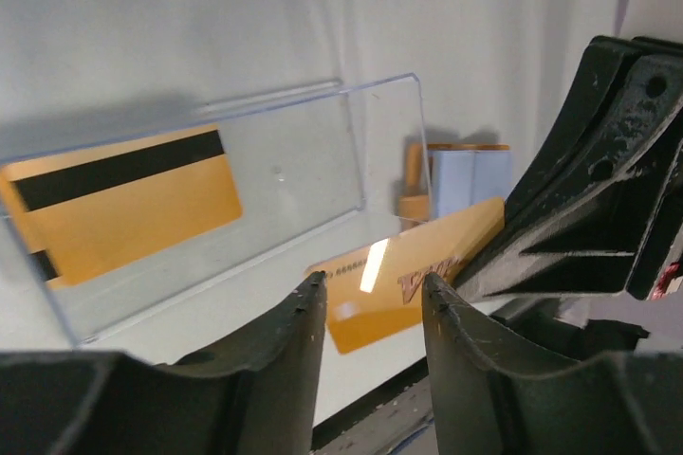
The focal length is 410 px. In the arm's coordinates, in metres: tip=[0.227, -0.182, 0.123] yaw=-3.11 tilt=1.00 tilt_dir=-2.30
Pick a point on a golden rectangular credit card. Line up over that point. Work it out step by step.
Golden rectangular credit card: pixel (105, 203)
Spot straight below the gripper: (341, 270)
Error right in the picture ≈ -0.056 m
Error up in the picture ≈ 0.025 m
Picture right, in the arm's axes = (cos(yaw), sin(yaw)) = (cos(-3.11), sin(-3.11)) = (-1.000, -0.032)
Picture up, in the arm's axes = (-sin(yaw), cos(yaw)) = (0.032, -1.000)
Move = error right × picture right + error up × picture up = -0.056 × (-1.000, -0.032) + 0.025 × (0.032, -1.000) = (0.057, -0.023) m
Target = tip + move = (0.227, -0.182) + (0.057, -0.023) = (0.284, -0.205) m
Length of the move = √(0.057² + (-0.023)²) = 0.061 m
Already lined up (within 0.02 m)? 0.061 ≥ 0.02, so no
